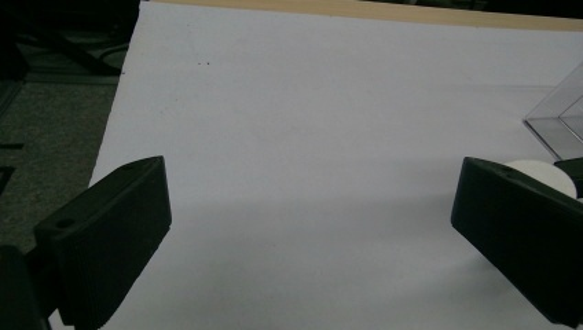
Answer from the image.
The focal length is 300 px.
<question>Tell me the distance from the camera to point (382, 231).
[a] 69 mm
[b] 178 mm
[c] 111 mm
[d] 43 mm</question>
<answer>[b]</answer>
<question>For this image, determine the depth of point (182, 190).
[a] 174 mm
[b] 20 mm
[c] 85 mm
[d] 42 mm</question>
<answer>[a]</answer>
<question>Quick one: depth of point (219, 206)?
[a] 171 mm
[b] 269 mm</question>
<answer>[a]</answer>
<question>Is point (308, 191) at less than 90 mm from the camera?
[a] Yes
[b] No</question>
<answer>[b]</answer>
<question>Looking at this photo, is point (461, 131) or point (440, 187) farther from where the picture was taken?
[a] point (440, 187)
[b] point (461, 131)</question>
<answer>[b]</answer>
<question>Depth estimate for point (85, 63), please.
[a] 1736 mm
[b] 1114 mm</question>
<answer>[b]</answer>
<question>Quick check: how far is point (440, 187) from point (461, 131)?
[a] 72 mm
[b] 123 mm</question>
<answer>[a]</answer>
